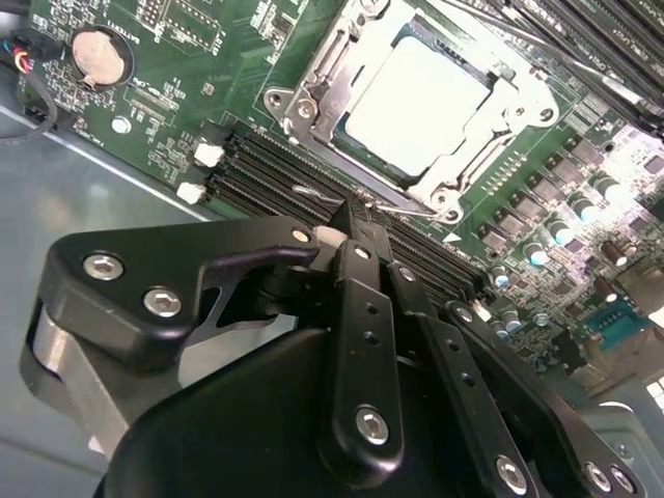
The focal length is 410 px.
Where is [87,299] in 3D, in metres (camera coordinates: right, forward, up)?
(-0.038, 0.064, -0.008)

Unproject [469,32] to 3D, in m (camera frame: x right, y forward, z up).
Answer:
(0.050, 0.148, 0.078)

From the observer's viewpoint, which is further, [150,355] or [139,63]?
[139,63]

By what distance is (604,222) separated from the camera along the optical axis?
187 millimetres

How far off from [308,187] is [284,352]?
11.7cm

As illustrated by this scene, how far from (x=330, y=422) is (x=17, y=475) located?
29.7cm

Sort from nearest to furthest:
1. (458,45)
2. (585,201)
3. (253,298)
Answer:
(253,298) < (458,45) < (585,201)

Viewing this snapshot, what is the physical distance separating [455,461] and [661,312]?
0.165 meters

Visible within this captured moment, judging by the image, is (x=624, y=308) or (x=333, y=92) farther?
(x=624, y=308)

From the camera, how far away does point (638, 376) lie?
7.70 inches

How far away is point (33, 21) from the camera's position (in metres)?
0.158

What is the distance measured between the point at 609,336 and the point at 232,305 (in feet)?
0.672

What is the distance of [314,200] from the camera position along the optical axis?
7.45 inches

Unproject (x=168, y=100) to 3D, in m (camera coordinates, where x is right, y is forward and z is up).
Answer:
(-0.068, 0.171, 0.062)

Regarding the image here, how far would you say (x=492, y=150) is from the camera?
0.168 meters

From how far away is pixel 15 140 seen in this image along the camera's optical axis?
15.5 cm

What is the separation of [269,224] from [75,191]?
10.7cm

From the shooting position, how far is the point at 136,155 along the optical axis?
0.186m

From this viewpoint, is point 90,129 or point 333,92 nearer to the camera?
point 333,92

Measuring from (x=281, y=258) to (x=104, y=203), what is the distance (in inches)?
4.29

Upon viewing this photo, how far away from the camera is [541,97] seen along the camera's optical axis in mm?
158

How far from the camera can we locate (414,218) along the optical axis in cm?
19.4

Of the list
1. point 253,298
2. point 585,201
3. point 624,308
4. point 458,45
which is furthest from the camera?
point 624,308
